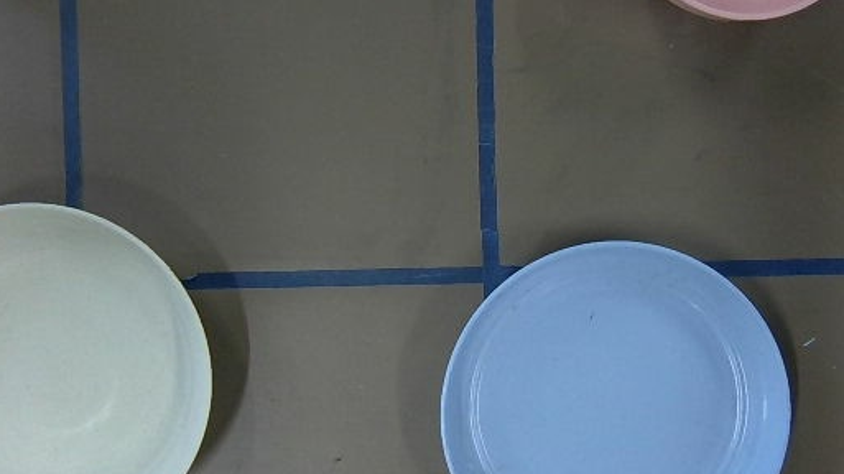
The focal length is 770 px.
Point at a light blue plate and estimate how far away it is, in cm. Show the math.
Pixel: (616, 405)
Edge pixels: (441, 414), (788, 414)
Apparent size = 788 − 441 = 347 px
Actual size ≈ 19.9 cm
Distance from the camera = focal length × actual size ÷ apparent size = 770 × 19.9 ÷ 347 = 44.2 cm
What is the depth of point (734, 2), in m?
0.426
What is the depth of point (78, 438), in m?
0.453
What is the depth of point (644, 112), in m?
0.453
